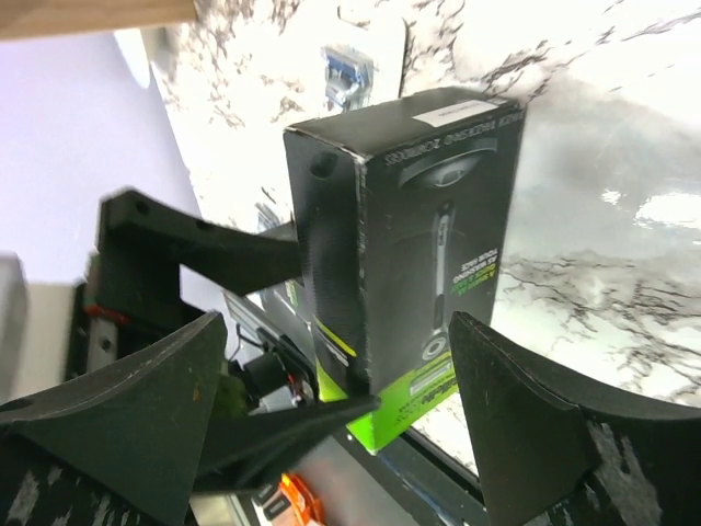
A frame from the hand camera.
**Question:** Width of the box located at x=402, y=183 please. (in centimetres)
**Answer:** It measures about 10.7 centimetres.

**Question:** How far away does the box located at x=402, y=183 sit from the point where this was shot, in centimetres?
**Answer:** 16.6 centimetres from the camera.

